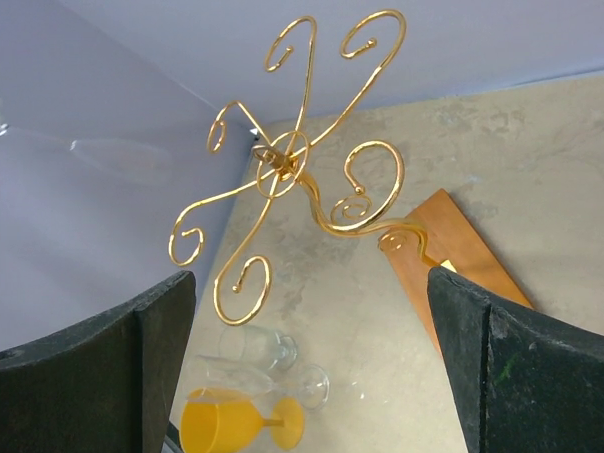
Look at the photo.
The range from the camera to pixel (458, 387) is 0.12 meters.
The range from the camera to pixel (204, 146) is 0.94 meters.
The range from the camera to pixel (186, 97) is 0.90 meters.
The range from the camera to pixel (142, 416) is 0.10 meters.
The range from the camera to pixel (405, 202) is 0.60 meters.
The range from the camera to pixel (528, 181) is 0.48 meters.
